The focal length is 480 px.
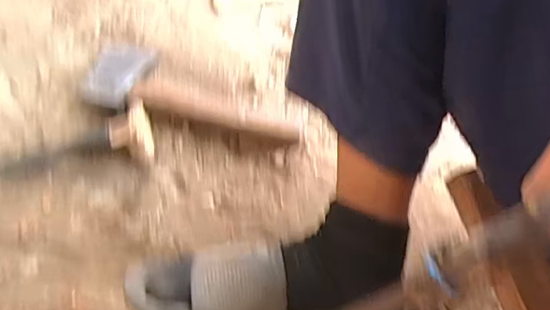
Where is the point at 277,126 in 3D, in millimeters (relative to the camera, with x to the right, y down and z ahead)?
(3, -34, 559)

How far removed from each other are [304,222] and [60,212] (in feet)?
0.887

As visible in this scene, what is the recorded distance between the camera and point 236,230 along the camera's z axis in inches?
20.42

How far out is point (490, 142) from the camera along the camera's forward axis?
0.374 meters

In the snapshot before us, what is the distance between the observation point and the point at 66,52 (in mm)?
612

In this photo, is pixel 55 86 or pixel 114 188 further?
pixel 55 86

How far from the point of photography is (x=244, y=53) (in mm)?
605

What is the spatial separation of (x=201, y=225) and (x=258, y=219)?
2.45 inches

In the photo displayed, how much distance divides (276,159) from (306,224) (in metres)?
0.083

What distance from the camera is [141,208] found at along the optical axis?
0.528 metres

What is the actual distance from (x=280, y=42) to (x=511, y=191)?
342 mm

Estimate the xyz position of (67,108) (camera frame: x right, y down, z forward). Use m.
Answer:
(-0.252, -0.056, 0.579)

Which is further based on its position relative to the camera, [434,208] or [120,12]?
[120,12]

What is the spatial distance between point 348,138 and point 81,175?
0.322 m

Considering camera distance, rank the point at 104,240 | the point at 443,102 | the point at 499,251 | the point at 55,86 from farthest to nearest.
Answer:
the point at 55,86, the point at 104,240, the point at 443,102, the point at 499,251

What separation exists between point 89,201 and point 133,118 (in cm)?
10.5

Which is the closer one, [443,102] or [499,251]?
[499,251]

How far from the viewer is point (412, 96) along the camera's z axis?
360 millimetres

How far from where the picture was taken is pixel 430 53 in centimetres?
34.5

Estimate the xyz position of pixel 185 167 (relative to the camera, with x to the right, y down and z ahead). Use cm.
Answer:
(-10.2, 1.5, 54.4)

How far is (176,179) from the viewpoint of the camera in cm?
53.9

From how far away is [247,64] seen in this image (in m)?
0.600

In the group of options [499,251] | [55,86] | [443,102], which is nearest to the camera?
[499,251]
